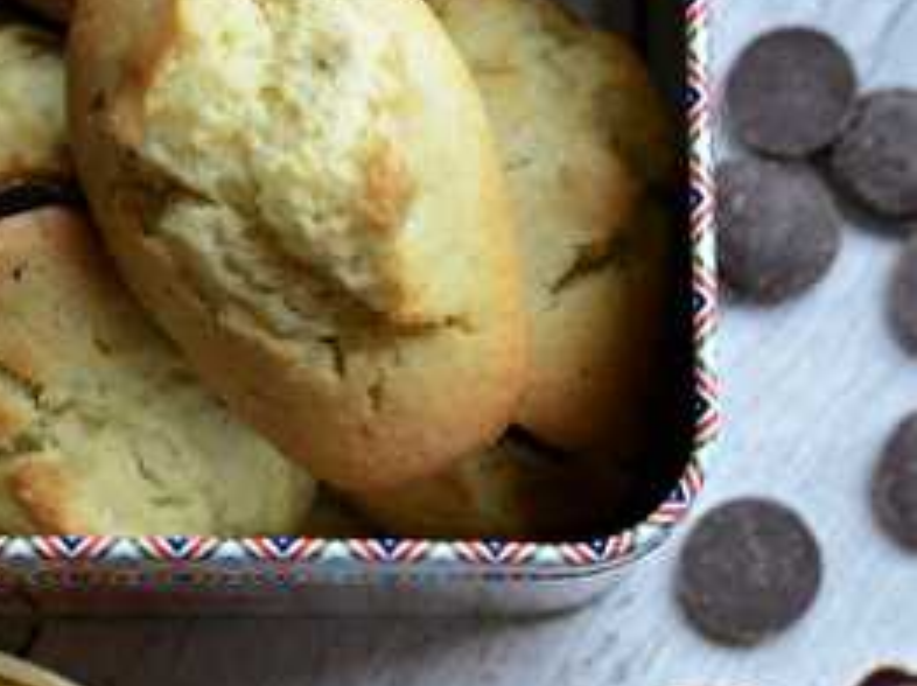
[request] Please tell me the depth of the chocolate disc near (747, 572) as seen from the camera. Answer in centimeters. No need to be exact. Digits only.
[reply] 52
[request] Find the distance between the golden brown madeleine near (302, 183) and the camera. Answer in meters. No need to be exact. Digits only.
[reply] 0.43
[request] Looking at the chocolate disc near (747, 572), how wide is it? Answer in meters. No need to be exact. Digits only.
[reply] 0.02
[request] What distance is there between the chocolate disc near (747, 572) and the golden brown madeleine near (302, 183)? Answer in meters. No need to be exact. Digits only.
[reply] 0.12
